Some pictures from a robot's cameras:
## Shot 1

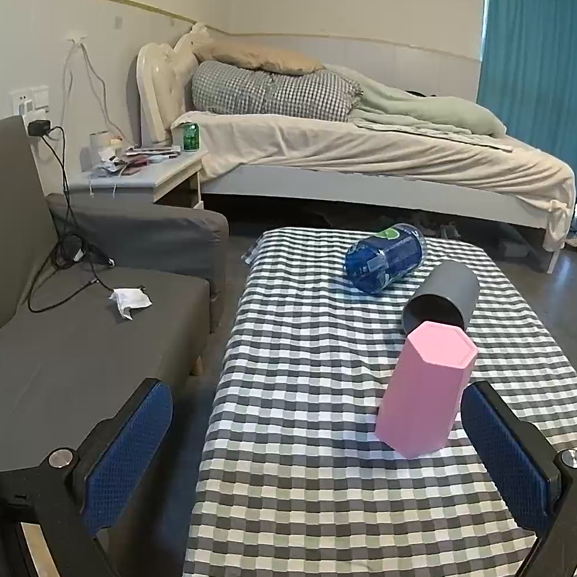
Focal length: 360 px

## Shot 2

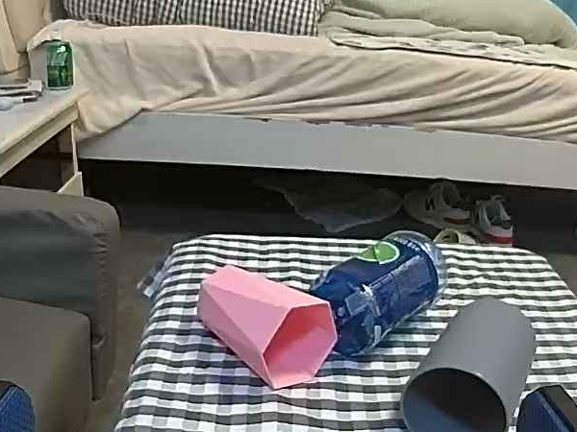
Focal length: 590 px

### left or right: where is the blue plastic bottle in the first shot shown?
right

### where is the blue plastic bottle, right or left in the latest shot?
right

